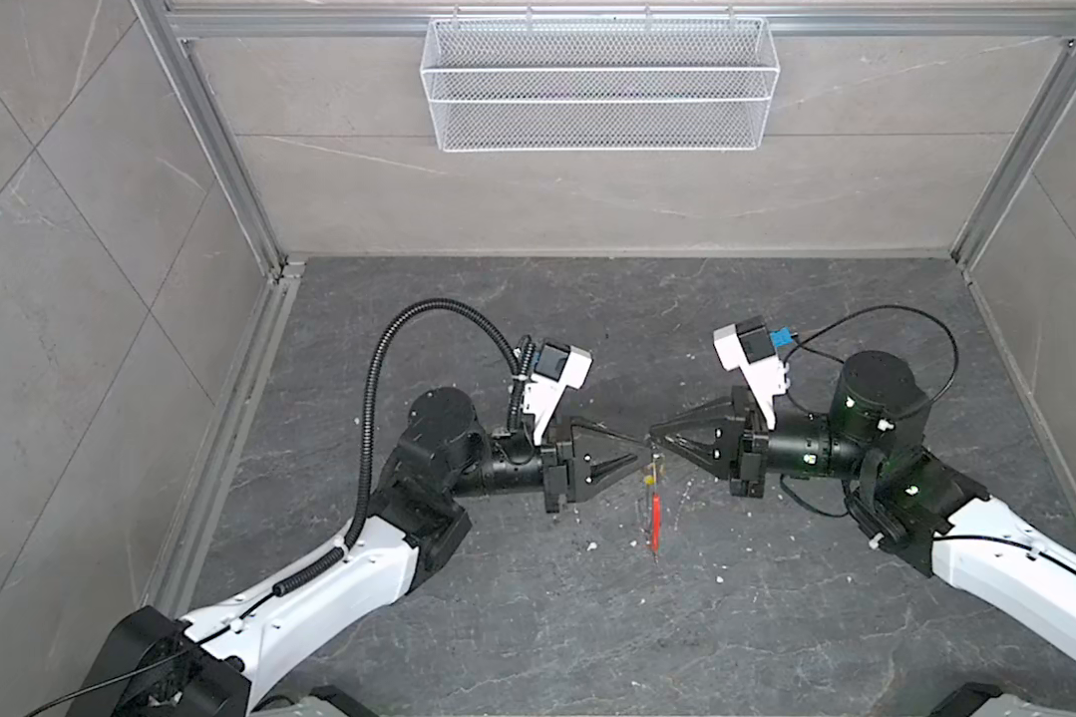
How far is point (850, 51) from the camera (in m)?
0.990
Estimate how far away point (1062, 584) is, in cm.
49.6
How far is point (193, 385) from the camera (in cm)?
104.6
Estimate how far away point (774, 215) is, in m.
1.201
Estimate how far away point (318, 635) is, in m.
0.514
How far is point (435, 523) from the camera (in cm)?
62.0
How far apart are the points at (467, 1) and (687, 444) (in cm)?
62.6
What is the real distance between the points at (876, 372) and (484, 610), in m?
0.543
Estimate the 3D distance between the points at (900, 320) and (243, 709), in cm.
103.4
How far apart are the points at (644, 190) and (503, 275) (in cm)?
27.0
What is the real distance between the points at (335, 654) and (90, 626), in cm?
44.2
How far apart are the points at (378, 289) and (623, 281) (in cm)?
40.1
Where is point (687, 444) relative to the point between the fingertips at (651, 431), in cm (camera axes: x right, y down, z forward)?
3.3, 1.2, -0.2
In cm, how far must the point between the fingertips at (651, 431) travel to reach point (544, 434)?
10.0
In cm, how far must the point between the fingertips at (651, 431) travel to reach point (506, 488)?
14.3
